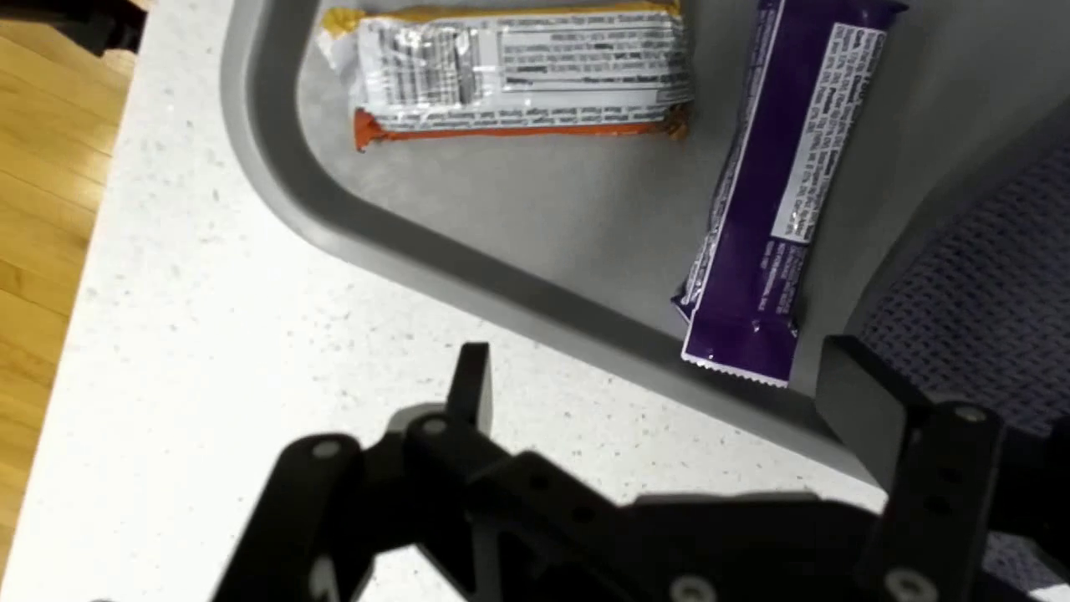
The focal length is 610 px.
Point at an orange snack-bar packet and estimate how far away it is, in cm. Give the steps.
Location: (455, 72)
Edge pixels: (342, 78), (689, 70)
Apparent size = √((689 − 342)² + (78 − 70)²) = 347 px
Real size ≈ 11.7 cm
Depth = focal length × real size ÷ apparent size = 610 × 11.7 ÷ 347 = 20.6 cm
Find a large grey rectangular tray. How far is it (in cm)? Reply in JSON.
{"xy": [537, 228], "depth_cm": 23.8}
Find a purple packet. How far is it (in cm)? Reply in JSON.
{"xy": [819, 40], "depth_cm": 19.6}
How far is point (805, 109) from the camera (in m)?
0.202
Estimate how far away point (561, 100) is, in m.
0.196
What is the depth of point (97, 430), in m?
0.277
